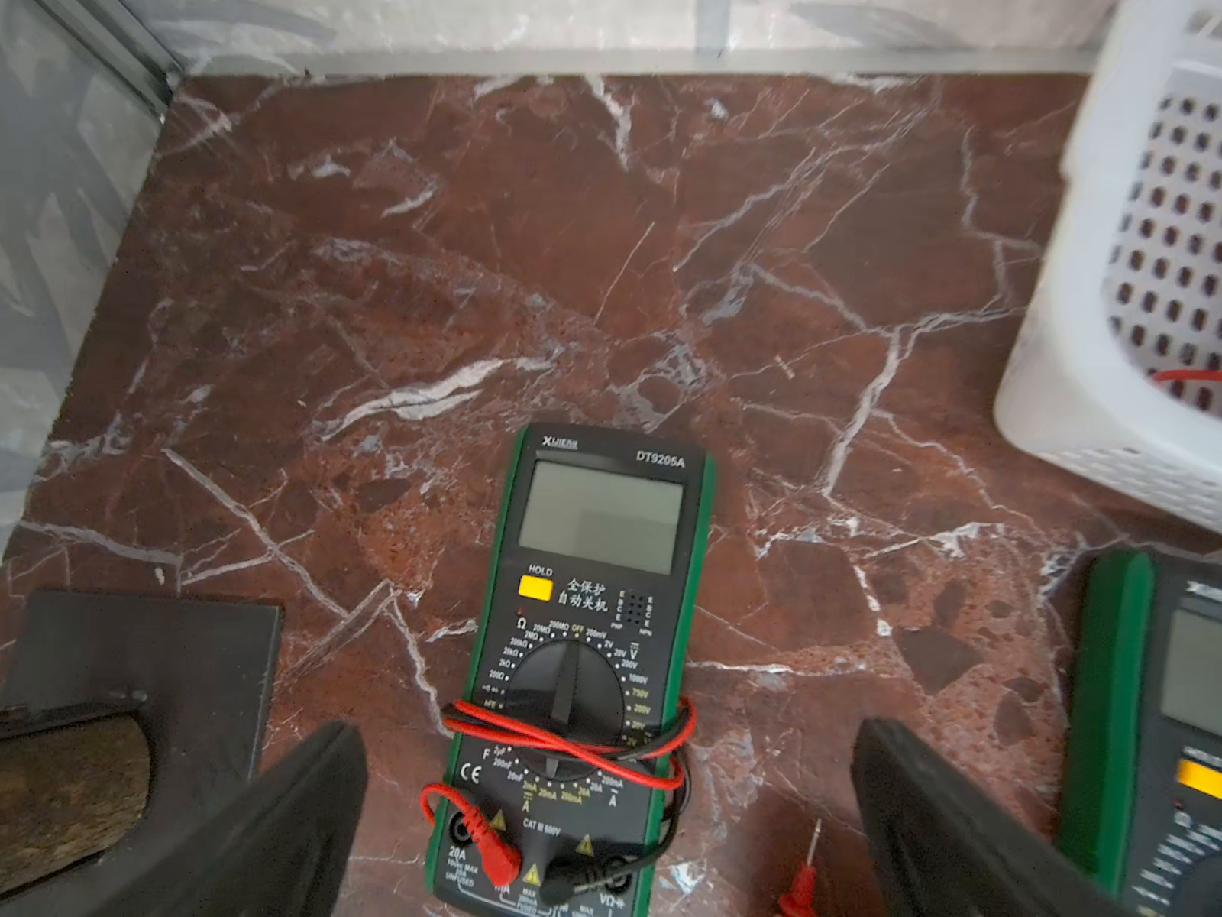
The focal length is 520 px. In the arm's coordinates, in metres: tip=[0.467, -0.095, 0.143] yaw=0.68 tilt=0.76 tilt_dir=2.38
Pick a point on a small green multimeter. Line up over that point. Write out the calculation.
Small green multimeter: pixel (584, 627)
Going straight down, the gripper lands at: (639, 680)
Error right in the image ≈ -0.021 m
Error up in the image ≈ 0.017 m
Image right, in the arm's axes = (cos(yaw), sin(yaw)) = (cos(0.68), sin(0.68)) = (0.778, 0.629)
Image up, in the arm's axes = (-sin(yaw), cos(yaw)) = (-0.629, 0.778)
Move = error right · image right + error up · image up = -0.021 · (0.778, 0.629) + 0.017 · (-0.629, 0.778) = (-0.027, 0.000) m
Goal = tip + move = (0.467, -0.095) + (-0.027, 0.000) = (0.440, -0.095) m
Length of the move = √((-0.027)² + 0.000²) = 0.027 m
Lined up already (within 0.02 m)? 0.027 ≥ 0.02, so no
